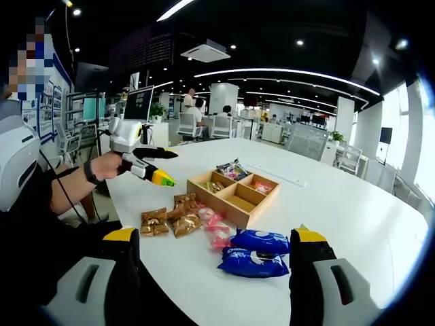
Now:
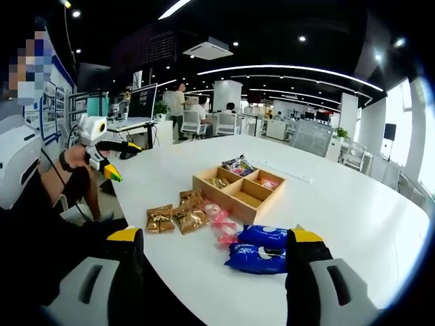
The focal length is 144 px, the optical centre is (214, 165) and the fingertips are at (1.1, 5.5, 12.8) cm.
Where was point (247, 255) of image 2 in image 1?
[240, 259]
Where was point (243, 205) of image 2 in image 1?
[236, 209]
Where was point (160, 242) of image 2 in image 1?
[154, 245]
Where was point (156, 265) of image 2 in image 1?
[150, 268]
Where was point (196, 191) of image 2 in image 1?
[190, 195]
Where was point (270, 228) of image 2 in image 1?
[263, 233]
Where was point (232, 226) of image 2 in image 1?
[225, 230]
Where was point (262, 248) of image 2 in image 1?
[255, 253]
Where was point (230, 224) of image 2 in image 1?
[224, 228]
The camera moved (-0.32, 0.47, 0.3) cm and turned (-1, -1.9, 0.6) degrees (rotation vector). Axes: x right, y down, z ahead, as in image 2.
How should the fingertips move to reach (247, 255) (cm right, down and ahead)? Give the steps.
Match in image 1: (240, 259)
Lens distortion: too large to triangulate
Estimated depth ~ 17.9 cm
Right of the camera ~ 4.9 cm
Down from the camera ~ 13.4 cm
From the fingertips = (right, down, depth) - fingertips = (4.9, 13.4, 17.9) - (1.1, 5.5, 12.8) = (3.8, 7.9, 5.1) cm
Would closing now pinch that exact spot? no
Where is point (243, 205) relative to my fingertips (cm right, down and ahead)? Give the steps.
Match in image 1: (236, 209)
Lens distortion: small
With the camera's turn undone = (236, 209) rotated by (1, 1.9, -0.6) degrees = (241, 206)
Shift in x = 241 - 243 = -2 px, too small to triangulate
Estimated depth ~ 29.1 cm
Right of the camera ~ 6.1 cm
Down from the camera ~ 8.4 cm
From the fingertips = (right, down, depth) - fingertips = (6.1, 8.4, 29.1) - (1.1, 5.5, 12.8) = (5.0, 2.9, 16.3) cm
Would closing now pinch that exact spot? no
